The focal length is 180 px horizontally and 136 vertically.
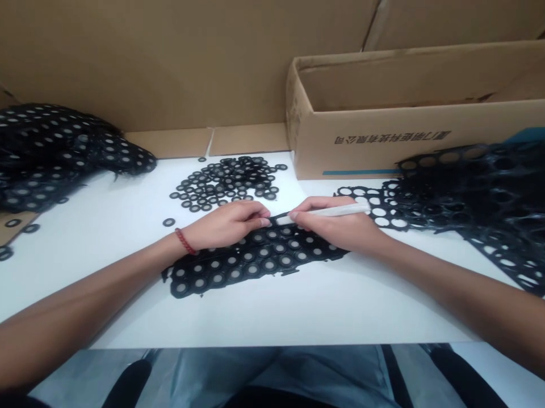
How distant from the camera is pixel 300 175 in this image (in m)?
0.336

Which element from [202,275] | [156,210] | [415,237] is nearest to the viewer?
[202,275]

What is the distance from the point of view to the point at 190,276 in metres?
0.223

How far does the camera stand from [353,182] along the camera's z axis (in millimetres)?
338

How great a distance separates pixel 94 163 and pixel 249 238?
0.323m

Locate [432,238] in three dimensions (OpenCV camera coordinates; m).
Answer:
(0.220, 0.063, 0.262)

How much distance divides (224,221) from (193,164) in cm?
25.6

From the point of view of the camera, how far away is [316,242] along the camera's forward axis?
254 millimetres

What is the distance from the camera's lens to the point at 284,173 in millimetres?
358

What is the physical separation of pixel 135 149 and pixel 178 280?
1.121ft

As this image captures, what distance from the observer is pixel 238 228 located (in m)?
0.206

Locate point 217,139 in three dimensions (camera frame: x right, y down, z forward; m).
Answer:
(-0.150, -0.233, 0.476)

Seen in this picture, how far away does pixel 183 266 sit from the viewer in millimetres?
232

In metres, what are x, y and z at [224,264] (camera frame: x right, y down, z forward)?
(-0.064, 0.107, 0.233)

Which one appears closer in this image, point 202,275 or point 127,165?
point 202,275

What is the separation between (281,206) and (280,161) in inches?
6.12

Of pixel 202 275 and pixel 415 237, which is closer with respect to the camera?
pixel 202 275

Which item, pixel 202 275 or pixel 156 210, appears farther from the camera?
pixel 156 210

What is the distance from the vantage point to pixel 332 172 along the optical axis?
1.050ft

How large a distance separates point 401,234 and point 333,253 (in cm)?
10.5

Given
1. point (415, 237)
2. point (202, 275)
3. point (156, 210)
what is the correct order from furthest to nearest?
point (156, 210), point (415, 237), point (202, 275)

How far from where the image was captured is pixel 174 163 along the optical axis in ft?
1.273

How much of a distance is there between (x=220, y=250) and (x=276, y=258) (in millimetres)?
79
